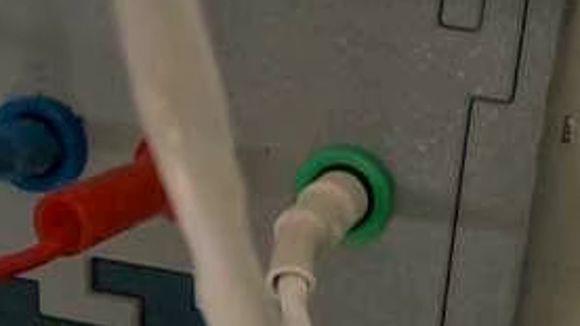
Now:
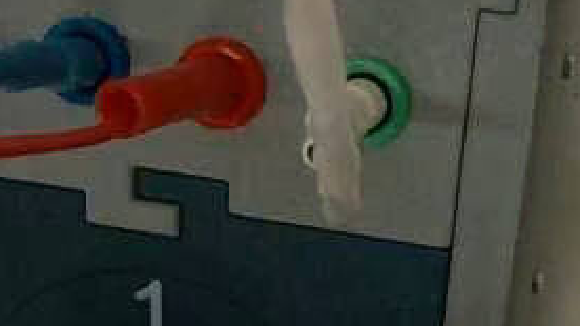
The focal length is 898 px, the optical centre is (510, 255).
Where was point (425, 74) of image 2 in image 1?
[411, 166]
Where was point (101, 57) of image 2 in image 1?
[54, 142]
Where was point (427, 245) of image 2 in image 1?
out of view
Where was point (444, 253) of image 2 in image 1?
out of view
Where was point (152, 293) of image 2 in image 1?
out of view
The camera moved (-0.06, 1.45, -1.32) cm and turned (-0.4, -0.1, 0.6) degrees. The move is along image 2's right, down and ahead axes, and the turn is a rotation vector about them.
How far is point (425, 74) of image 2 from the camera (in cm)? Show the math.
Match in image 1: (411, 166)
Lens distortion: small
Without the rotation = (411, 166) rotated by (0.4, 0.1, -0.6) degrees = (412, 161)
Shift in y = 161 - 74 = 87 px
Pixels from centre = 161 - 255 = -94 px
Depth = (focal length * move down - pixels from centre * move ahead) / shift = (898 * 1.45 - (-94) * (-1.32)) / 87 = (1302.1 - 124.08) / 87 = 1178.02 / 87 = 13.5 cm
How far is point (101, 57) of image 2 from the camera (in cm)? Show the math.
Match in image 1: (54, 142)
Lens distortion: small
Without the rotation = (54, 142) rotated by (0.4, 0.1, -0.6) degrees = (54, 141)
Shift in y = 141 - 57 = 84 px
Pixels from centre = 141 - 255 = -114 px
Depth = (focal length * move down - pixels from centre * move ahead) / shift = (898 * 1.45 - (-114) * (-1.32)) / 84 = (1302.1 - 150.48) / 84 = 1151.62 / 84 = 13.7 cm
